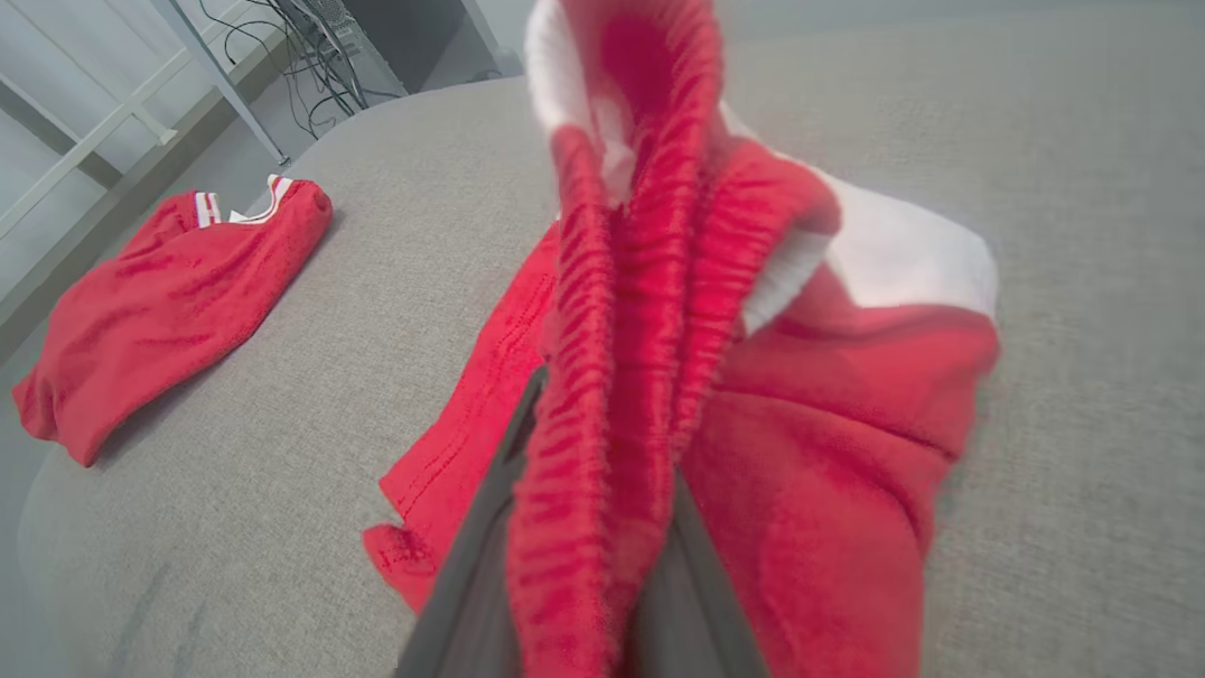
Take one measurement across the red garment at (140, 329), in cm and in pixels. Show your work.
Real size ≈ 25.9 cm
Opposite edges: (30, 432), (301, 180)
Size in the image = sqrt((301 - 30)^2 + (432 - 180)^2) = 370 px
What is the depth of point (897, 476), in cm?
13.2
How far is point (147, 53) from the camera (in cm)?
161.5
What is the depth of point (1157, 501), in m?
0.13
